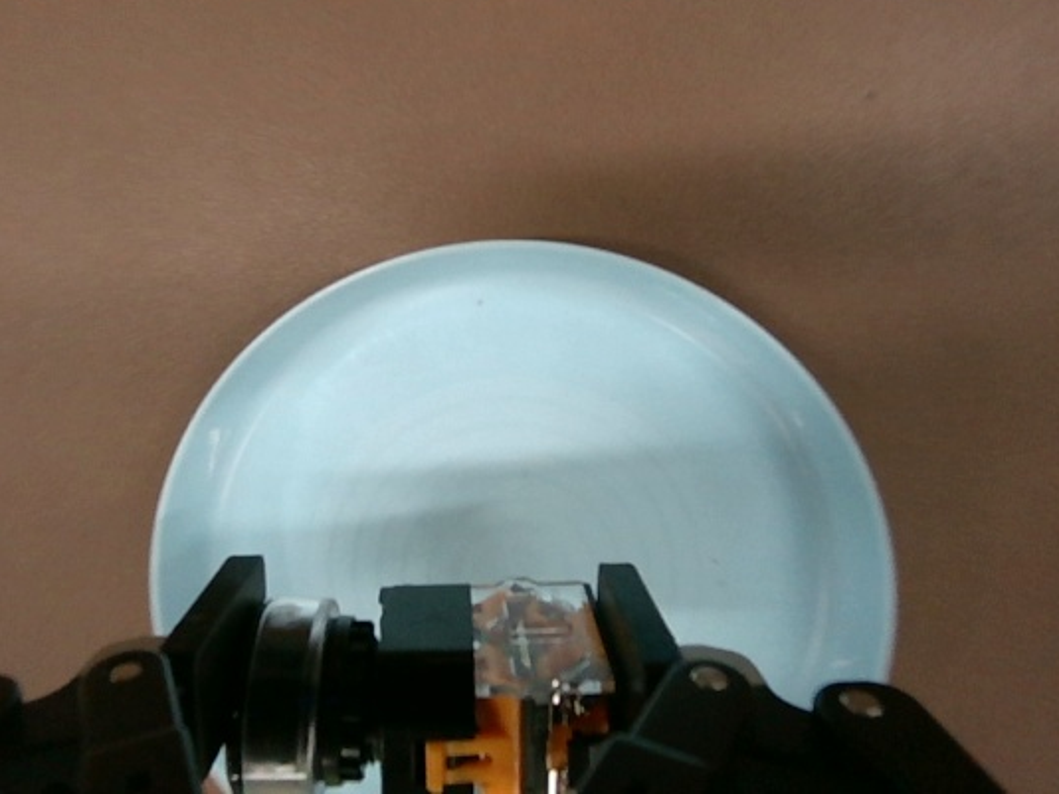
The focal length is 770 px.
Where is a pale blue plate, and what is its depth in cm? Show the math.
Pixel: (515, 398)
Opposite edges: (194, 418), (874, 495)
Size in the image = √((874 - 194)² + (495 - 418)²) = 684 px
Physical size ≈ 16.7 cm
Distance from the camera = focal length × physical size / size in the image = 770 × 16.7 / 684 = 18.8 cm
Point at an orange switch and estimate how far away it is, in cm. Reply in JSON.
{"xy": [493, 658], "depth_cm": 13.5}
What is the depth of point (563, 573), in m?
0.20
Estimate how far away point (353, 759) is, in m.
0.13
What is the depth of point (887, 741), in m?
0.10
